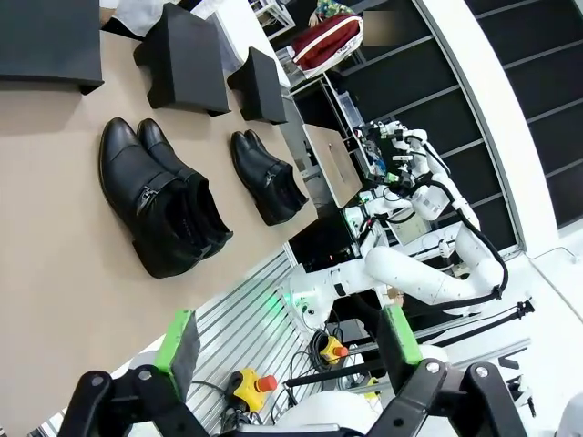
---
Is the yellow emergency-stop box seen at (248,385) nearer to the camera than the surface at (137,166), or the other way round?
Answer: The surface at (137,166).
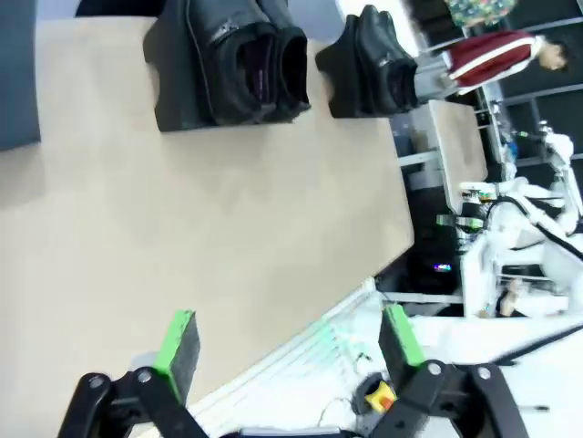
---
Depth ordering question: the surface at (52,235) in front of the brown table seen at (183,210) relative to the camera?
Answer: Yes.
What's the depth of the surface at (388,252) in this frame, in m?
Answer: Approximately 0.852 m.
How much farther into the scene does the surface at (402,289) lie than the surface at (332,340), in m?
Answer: Approximately 1.331 m.
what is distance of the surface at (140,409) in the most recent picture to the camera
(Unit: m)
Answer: Approximately 0.091 m.
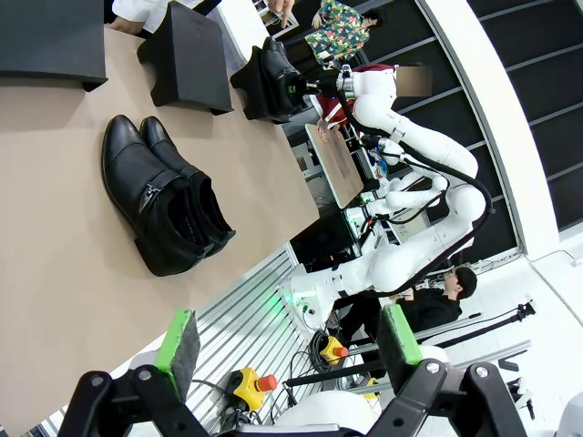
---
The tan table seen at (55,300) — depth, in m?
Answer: Approximately 0.314 m.
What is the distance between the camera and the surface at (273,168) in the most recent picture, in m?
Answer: Approximately 1.036 m.
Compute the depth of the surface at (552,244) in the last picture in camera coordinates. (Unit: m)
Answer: Approximately 3.756 m.
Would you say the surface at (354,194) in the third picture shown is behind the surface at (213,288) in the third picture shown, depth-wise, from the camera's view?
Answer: Yes.
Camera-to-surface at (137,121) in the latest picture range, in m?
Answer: Approximately 0.550 m.
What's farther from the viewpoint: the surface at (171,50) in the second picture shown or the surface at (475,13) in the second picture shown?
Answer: The surface at (475,13) in the second picture shown.
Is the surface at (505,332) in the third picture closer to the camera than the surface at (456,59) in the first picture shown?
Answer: Yes.
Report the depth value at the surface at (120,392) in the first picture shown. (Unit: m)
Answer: Approximately 0.090 m.
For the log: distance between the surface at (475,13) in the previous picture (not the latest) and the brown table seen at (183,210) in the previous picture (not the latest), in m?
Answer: Approximately 2.703 m.
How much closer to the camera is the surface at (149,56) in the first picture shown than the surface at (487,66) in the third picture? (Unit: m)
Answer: 2.936 m.
